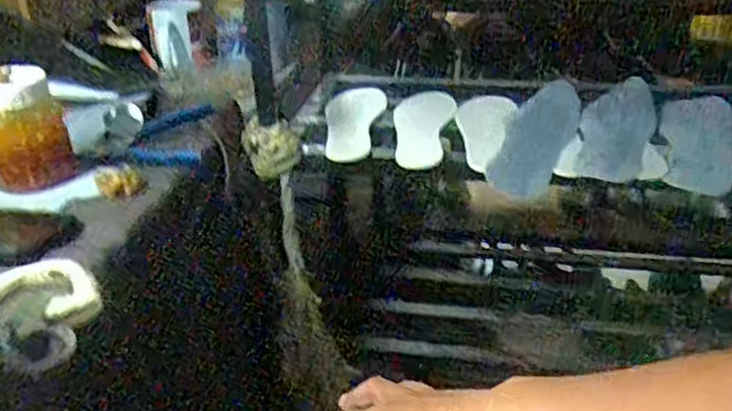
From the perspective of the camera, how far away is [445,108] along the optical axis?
884 mm

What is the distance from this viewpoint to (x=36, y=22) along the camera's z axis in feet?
2.744

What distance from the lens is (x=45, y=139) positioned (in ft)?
2.081

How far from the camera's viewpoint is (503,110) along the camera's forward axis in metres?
0.846

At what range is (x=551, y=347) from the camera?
96.4cm

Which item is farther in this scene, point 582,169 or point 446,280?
point 446,280

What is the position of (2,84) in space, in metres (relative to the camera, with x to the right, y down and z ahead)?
(-0.329, -0.110, 0.624)

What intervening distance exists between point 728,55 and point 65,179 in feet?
3.231

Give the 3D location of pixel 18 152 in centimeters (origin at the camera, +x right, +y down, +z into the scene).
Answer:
(-31.8, -4.8, 63.0)

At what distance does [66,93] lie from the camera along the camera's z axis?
77.1cm

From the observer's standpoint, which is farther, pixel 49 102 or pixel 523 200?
pixel 523 200

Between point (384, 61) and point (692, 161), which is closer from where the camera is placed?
point (692, 161)

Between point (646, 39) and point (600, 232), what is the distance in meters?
0.359

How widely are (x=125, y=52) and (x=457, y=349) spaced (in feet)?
1.932

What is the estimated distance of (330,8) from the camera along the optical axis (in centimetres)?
106.7

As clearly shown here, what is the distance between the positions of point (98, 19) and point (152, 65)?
88 mm

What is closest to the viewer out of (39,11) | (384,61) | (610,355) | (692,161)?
(692,161)

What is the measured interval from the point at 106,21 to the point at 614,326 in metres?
0.789

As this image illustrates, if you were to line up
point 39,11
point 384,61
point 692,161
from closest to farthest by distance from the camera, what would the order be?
point 692,161, point 39,11, point 384,61

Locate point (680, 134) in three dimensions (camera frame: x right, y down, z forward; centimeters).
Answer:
(35.3, -8.0, 77.4)

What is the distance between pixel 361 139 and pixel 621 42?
51.4cm

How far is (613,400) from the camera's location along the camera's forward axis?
16.47 inches

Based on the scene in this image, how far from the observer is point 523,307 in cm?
95.2
